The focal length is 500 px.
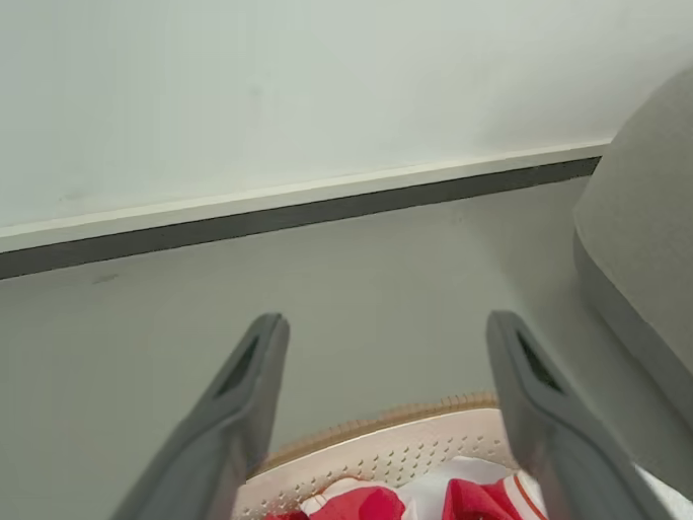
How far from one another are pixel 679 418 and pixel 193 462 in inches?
24.33

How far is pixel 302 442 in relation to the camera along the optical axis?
13.25 inches

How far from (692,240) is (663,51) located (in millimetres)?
423

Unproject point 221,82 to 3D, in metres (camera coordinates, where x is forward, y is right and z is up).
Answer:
(0.528, -0.128, 0.183)

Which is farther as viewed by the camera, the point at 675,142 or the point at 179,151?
the point at 179,151

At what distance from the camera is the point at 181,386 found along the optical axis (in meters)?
0.52

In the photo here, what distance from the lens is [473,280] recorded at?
0.65 m

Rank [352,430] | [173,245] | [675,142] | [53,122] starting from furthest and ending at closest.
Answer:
[173,245], [53,122], [675,142], [352,430]

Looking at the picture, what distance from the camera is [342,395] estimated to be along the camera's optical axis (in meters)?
0.52

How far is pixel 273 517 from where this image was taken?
13.26 inches

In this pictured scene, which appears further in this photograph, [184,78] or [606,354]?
[606,354]

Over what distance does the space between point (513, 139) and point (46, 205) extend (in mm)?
609

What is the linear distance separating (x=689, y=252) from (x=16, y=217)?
0.69 metres

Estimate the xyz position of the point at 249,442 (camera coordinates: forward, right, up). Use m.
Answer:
(0.082, -0.016, -0.031)

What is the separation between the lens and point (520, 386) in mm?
81

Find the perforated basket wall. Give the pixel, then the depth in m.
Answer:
(385, 453), 0.375 m

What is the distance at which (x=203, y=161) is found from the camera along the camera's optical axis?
58.5 centimetres

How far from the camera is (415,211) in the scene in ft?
2.42
